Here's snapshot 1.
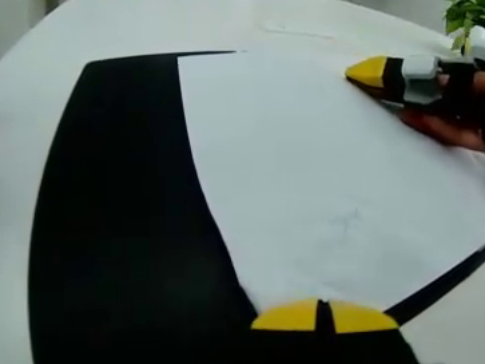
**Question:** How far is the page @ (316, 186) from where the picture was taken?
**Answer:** roughly 17.1 centimetres

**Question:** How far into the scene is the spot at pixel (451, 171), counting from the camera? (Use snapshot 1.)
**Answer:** roughly 18.9 centimetres

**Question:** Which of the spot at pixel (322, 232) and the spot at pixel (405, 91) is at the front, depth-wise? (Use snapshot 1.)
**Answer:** the spot at pixel (322, 232)

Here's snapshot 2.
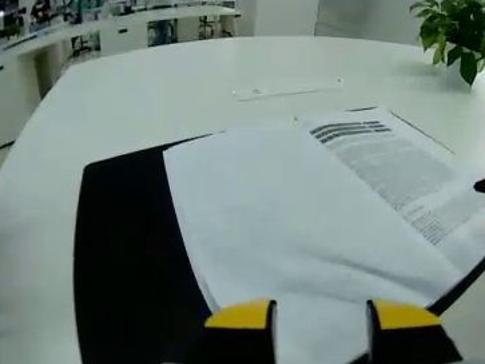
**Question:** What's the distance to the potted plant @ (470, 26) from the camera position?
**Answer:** roughly 53.5 centimetres

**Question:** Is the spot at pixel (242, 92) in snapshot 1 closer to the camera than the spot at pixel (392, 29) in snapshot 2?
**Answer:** yes

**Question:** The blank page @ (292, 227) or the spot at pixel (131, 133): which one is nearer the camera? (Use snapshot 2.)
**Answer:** the blank page @ (292, 227)

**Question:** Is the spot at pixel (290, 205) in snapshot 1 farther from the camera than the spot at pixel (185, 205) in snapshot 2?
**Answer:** no

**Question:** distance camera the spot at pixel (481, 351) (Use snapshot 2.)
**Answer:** roughly 12.4 centimetres

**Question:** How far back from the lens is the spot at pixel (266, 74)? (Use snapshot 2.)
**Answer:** roughly 59.1 centimetres

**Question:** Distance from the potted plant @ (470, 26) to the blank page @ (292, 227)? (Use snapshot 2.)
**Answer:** roughly 84.7 centimetres

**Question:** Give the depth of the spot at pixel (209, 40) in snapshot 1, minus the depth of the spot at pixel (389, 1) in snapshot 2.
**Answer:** -186.1 centimetres

